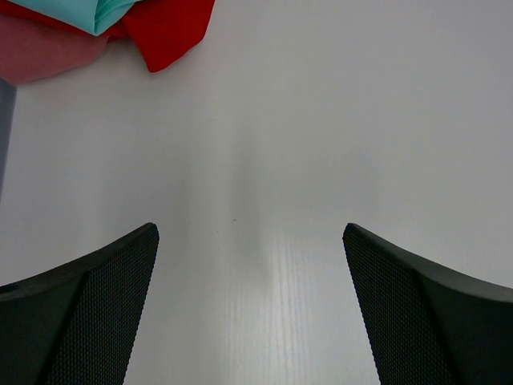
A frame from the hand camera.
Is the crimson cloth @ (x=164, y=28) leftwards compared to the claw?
Yes
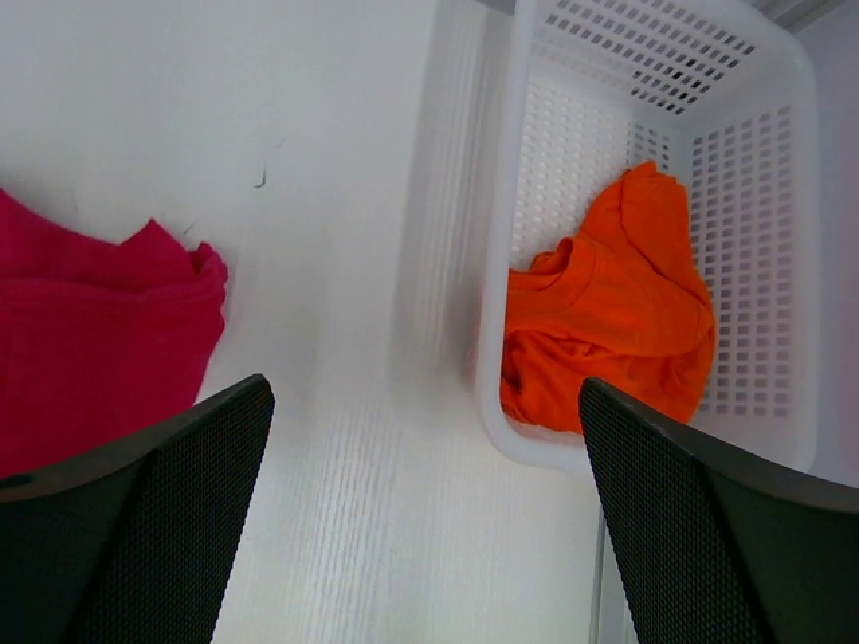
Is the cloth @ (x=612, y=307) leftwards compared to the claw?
No
